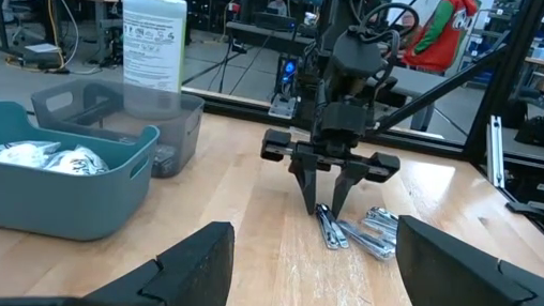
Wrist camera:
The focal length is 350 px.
Where along the depth axis is point (90, 1), counting from the camera?
=> Estimated at 426.9 cm.
quick q: point (325, 36) under 20 cm from the cam? Yes or no?
=> no
Find the depth of the table at pixel (451, 244).
=> Somewhere near 8.1 cm.
Who is nearer to the camera, point (381, 265) or point (33, 208)?
=> point (33, 208)
Give the depth of point (56, 264) relative to the camera.
=> Around 29.8 cm.
